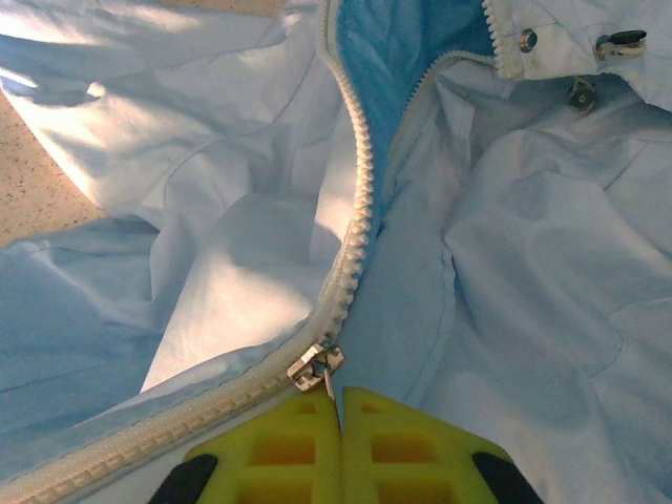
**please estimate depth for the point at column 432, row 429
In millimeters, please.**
70

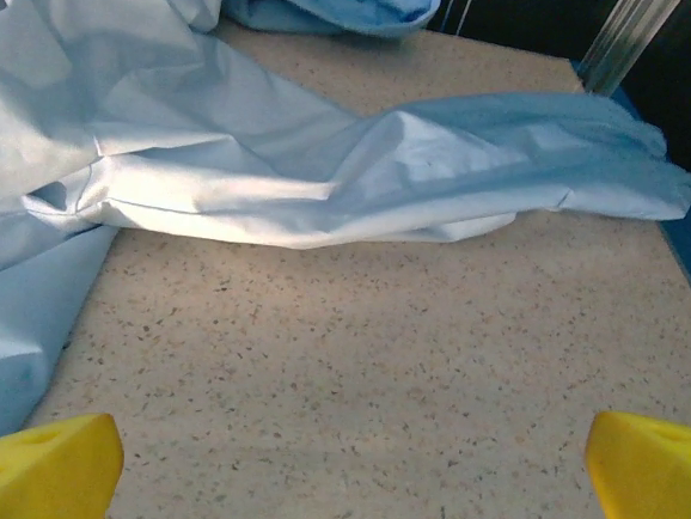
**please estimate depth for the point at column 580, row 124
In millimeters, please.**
336

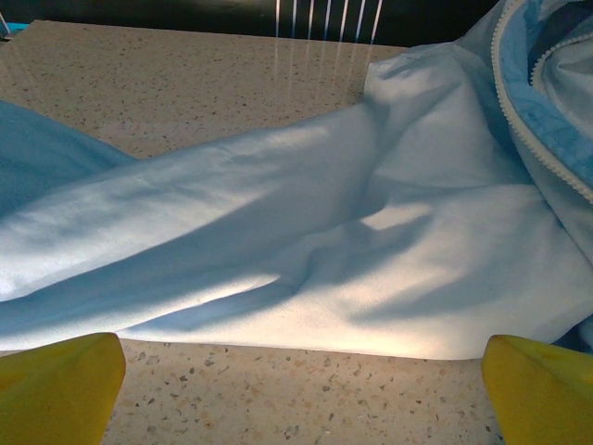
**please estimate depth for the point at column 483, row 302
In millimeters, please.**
161

